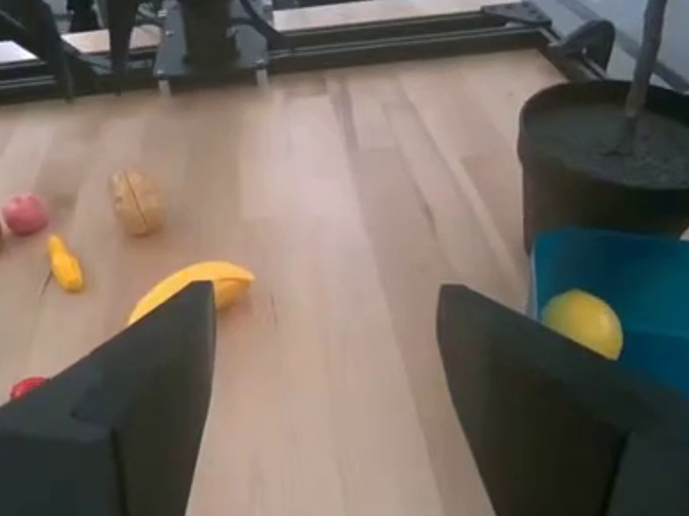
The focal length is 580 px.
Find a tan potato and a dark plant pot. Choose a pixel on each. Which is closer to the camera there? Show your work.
Tan potato: at (138, 200), depth ≈ 43.8 cm
Dark plant pot: at (577, 197), depth ≈ 32.1 cm
Depths: 32.1 < 43.8
Closer: dark plant pot
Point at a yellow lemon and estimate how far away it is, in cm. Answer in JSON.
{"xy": [577, 315], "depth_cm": 31.1}
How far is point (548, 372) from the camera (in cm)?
7.3
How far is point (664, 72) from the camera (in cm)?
228.2
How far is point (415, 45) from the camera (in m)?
0.646
